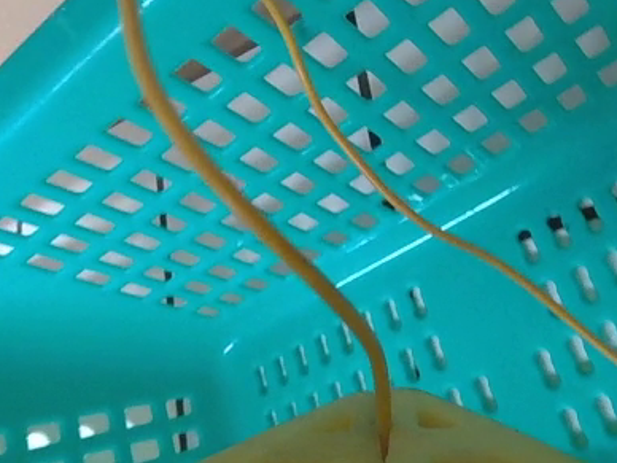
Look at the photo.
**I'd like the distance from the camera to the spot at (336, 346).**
19.5 centimeters

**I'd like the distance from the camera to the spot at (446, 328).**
17.5 centimeters

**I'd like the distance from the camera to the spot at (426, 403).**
8.4 centimeters

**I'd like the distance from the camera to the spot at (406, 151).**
15.1 centimeters

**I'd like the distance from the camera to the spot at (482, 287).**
17.0 centimeters

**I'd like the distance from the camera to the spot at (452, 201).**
17.0 centimeters

